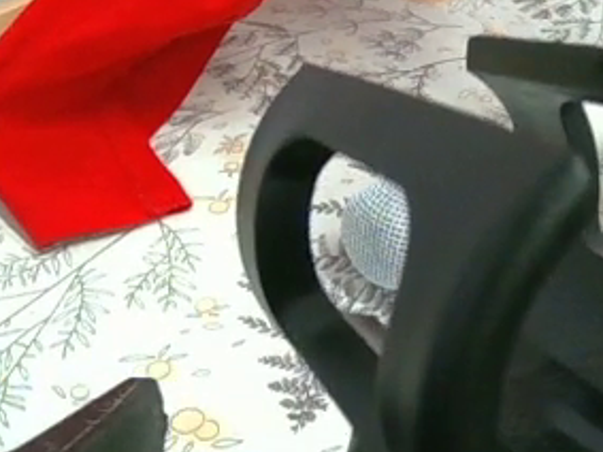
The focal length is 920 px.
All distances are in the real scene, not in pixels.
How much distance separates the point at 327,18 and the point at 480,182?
1.529 feet

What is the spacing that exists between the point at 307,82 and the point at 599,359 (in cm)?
3.8

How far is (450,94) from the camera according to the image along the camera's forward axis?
45.3 centimetres

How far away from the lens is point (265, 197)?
0.284ft

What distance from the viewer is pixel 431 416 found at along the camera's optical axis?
0.050m

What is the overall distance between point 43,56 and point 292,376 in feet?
0.557

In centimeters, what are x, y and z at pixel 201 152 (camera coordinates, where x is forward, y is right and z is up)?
(40.8, -4.2, 3.2)

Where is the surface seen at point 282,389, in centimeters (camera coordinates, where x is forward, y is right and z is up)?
(31.1, -0.6, -5.5)

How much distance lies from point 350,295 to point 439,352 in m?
0.295

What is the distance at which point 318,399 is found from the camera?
0.309 m

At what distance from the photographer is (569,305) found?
0.296 feet

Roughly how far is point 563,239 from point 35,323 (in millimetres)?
301

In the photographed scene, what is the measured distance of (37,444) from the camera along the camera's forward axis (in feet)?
0.373

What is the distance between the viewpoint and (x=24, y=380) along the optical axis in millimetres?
308

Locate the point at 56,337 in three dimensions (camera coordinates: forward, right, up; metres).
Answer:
(0.323, -0.084, -0.039)

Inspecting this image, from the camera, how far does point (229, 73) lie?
0.457 m

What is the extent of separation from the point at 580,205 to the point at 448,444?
0.050ft

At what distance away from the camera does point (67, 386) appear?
1.007ft
